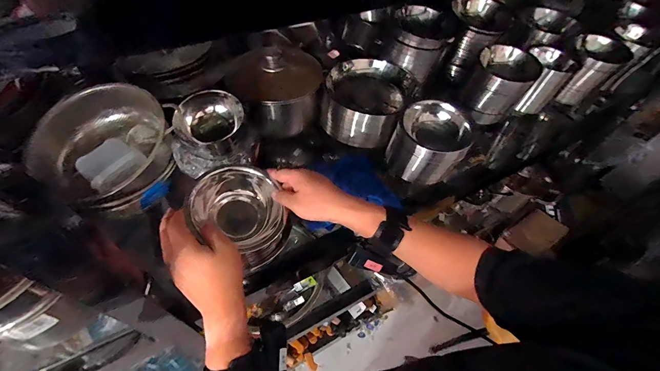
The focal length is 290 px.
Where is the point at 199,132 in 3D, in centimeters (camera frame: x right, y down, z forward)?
(-21.8, -8.8, 49.3)

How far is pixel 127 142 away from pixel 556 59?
0.90 metres

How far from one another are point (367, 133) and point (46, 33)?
0.59 meters

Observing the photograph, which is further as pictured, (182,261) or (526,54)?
(526,54)

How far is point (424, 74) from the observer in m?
0.70

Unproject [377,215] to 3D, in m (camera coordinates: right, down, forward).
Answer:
(0.064, 0.041, 0.394)

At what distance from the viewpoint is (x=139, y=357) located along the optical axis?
612 mm

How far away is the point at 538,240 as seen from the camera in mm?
1323

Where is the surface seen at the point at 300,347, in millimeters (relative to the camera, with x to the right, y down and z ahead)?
(-121, 653, 1190)

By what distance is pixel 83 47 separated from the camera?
0.53 meters

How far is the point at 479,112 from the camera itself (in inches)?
26.97

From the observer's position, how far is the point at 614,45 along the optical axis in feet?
2.22

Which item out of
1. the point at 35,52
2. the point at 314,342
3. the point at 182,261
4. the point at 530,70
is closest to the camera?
the point at 182,261

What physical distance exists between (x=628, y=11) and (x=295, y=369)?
5.379 ft

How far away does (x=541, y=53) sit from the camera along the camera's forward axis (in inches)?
27.06

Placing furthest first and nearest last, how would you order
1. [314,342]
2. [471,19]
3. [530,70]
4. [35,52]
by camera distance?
[314,342] → [471,19] → [530,70] → [35,52]

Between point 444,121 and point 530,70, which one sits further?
point 530,70

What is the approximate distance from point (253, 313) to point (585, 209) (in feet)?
5.26

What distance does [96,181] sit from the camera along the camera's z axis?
16.87 inches

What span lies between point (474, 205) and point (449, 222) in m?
0.12

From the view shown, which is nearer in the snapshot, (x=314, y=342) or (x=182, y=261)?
(x=182, y=261)

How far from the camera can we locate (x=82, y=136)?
501 mm

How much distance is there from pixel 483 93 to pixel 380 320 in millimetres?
1112
